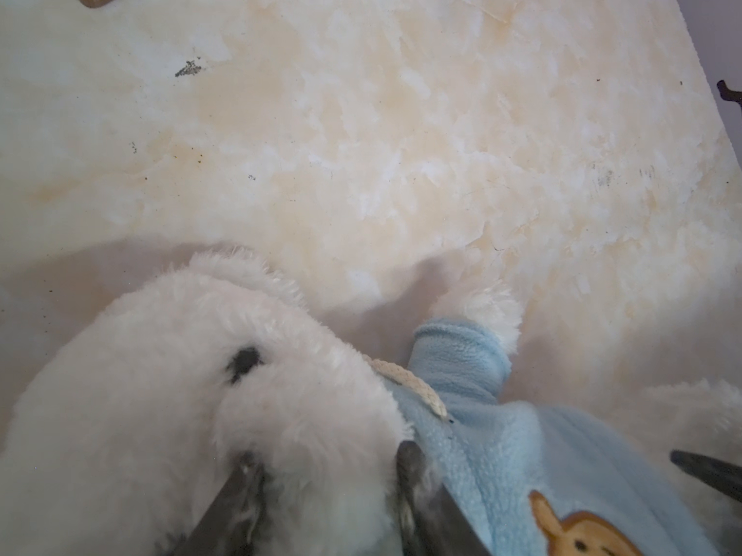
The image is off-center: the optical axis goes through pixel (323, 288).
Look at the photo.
Operator: Work out the vector from the gripper's fingertips to the dark eye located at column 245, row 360, giving x, y, z in m along the camera axes x forward, y right, z down.
Robot: [0.003, -0.024, -0.028]
Operator: Find the displacement vector from the gripper fingertips to the teddy bear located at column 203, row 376, in m, with components along the camera axes, x forward, y right, z down.
Robot: [-0.001, -0.035, -0.025]
